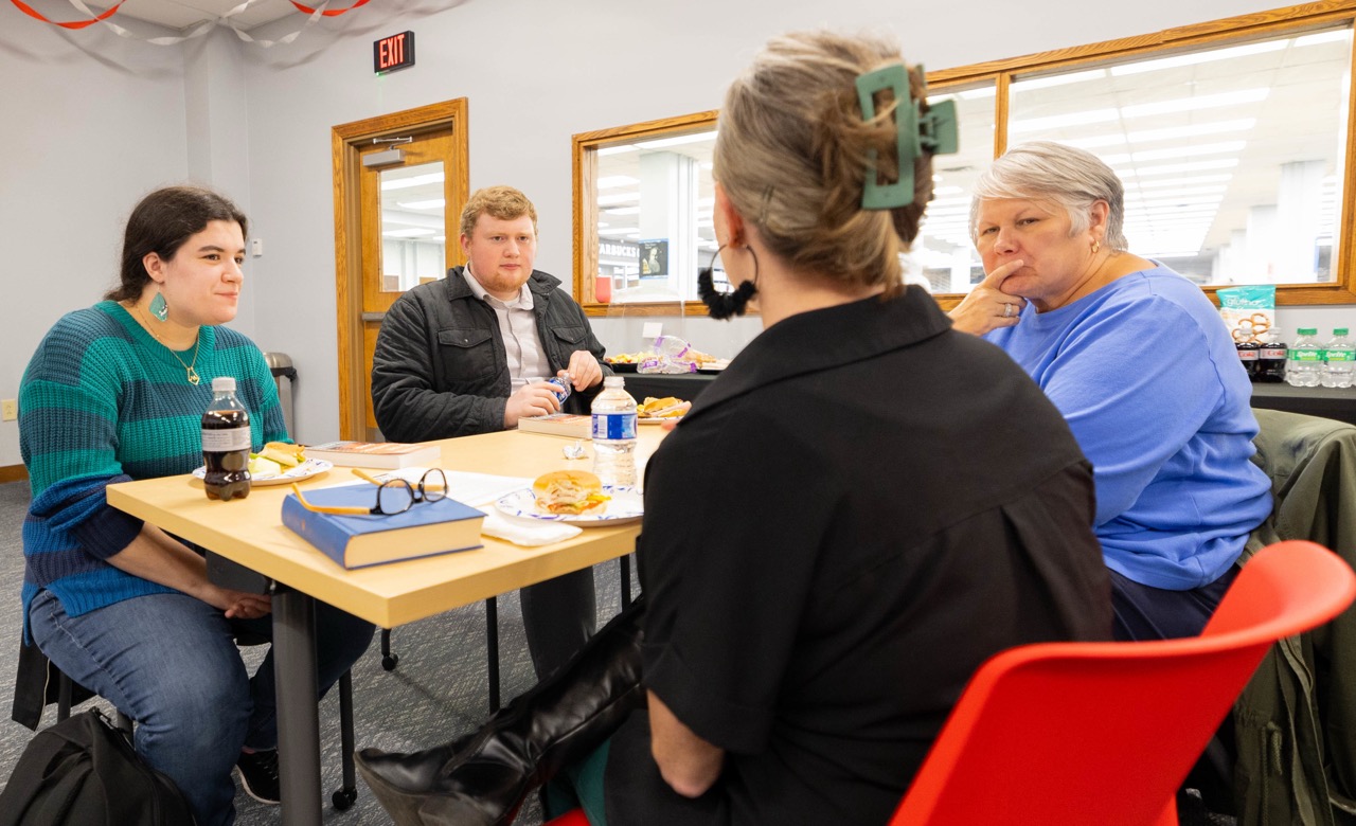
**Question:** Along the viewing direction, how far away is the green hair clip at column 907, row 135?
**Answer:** around 0.95 m

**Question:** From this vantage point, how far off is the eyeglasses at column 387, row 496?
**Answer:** around 1.27 m

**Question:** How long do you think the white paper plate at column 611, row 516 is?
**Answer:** around 0.21 m

